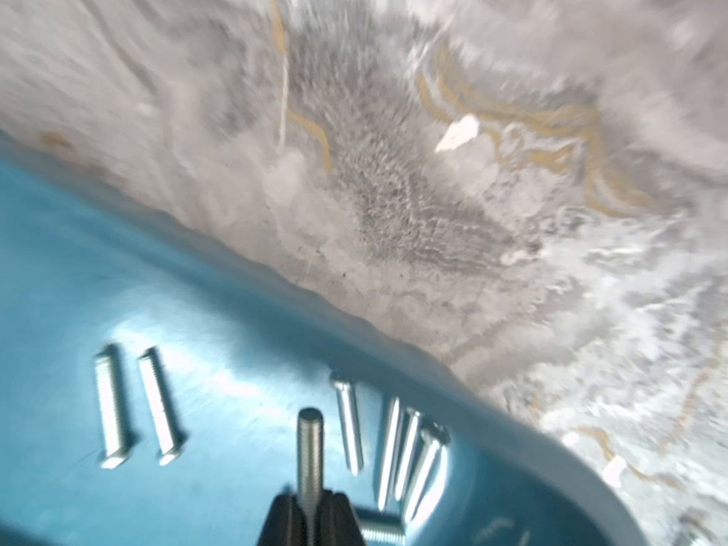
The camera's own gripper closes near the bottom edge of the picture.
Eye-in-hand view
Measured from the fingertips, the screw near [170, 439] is 64 mm away.
